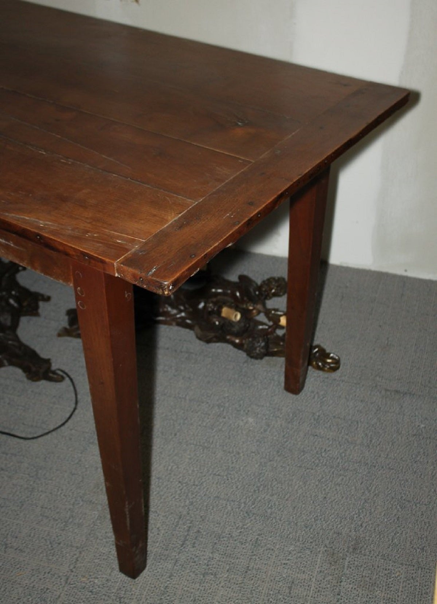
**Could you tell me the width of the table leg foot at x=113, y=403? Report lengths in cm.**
8.9

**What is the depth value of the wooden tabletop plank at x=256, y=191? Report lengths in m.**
2.258

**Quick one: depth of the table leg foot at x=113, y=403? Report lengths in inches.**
89.8

